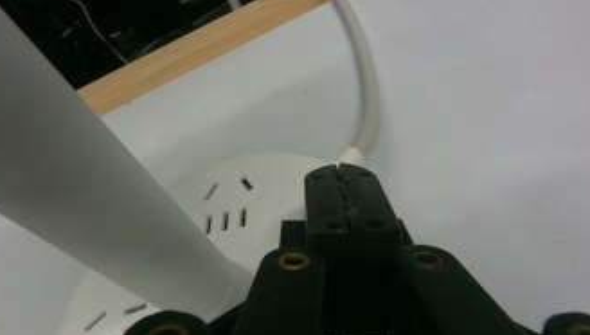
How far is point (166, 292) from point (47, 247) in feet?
0.485

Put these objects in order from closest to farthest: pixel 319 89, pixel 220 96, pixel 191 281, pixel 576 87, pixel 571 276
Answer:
1. pixel 191 281
2. pixel 571 276
3. pixel 576 87
4. pixel 319 89
5. pixel 220 96

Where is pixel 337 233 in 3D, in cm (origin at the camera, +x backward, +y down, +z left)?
(-7.5, 1.3, -0.8)

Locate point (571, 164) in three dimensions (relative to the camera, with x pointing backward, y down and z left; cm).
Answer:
(-13.7, -0.1, -9.9)

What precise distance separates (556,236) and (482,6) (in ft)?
0.455

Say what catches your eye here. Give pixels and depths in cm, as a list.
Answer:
- slanting stem [54,170]: 6.1 cm

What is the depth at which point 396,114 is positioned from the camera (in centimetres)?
17.9

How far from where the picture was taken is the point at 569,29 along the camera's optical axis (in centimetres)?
17.9

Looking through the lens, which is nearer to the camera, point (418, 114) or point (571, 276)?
point (571, 276)

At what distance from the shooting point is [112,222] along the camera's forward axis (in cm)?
7.1

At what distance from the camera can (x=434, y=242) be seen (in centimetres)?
13.5

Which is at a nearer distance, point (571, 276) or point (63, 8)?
point (571, 276)

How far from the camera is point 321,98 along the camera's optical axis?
202mm

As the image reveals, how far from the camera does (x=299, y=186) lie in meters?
0.129

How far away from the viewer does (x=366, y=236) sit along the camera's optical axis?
75mm

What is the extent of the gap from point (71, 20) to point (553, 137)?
1.709 metres

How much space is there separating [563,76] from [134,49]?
5.606 feet

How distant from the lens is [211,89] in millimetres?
239
